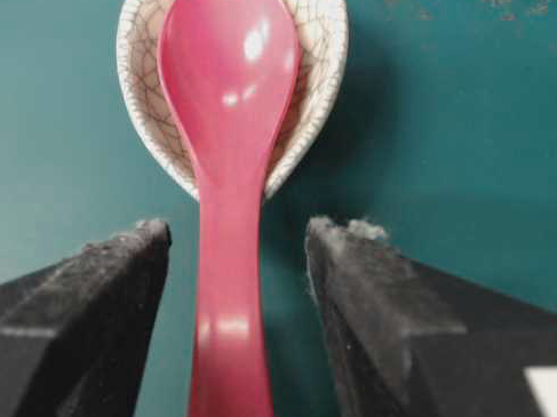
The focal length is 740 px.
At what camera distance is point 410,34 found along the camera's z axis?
22.8 centimetres

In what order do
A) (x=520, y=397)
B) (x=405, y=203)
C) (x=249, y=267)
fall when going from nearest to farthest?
(x=520, y=397), (x=249, y=267), (x=405, y=203)

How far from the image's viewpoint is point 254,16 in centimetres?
20.7

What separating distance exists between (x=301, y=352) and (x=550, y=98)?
10.3 centimetres

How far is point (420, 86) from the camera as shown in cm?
22.1

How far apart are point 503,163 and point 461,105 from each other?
21 mm

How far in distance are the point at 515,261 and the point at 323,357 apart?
57mm

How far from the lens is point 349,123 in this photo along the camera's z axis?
0.217 m

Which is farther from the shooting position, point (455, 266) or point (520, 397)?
point (455, 266)

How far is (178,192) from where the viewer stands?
0.692 feet

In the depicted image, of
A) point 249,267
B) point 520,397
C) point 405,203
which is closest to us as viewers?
point 520,397

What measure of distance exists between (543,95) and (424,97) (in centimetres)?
3.4

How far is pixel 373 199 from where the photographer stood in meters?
0.207

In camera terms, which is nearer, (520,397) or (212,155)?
(520,397)

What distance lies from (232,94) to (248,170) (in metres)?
0.027

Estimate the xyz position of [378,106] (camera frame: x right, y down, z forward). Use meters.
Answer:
(0.029, -0.030, 0.218)

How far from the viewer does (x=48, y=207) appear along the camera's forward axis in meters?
0.210

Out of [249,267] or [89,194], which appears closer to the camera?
[249,267]

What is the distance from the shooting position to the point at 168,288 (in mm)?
199

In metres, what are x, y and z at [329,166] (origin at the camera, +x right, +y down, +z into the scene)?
(0.015, -0.012, 0.211)

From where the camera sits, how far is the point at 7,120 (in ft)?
0.729

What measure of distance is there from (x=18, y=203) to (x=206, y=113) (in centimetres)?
6.3

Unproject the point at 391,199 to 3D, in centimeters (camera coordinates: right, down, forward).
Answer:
(3.1, -0.3, 20.6)
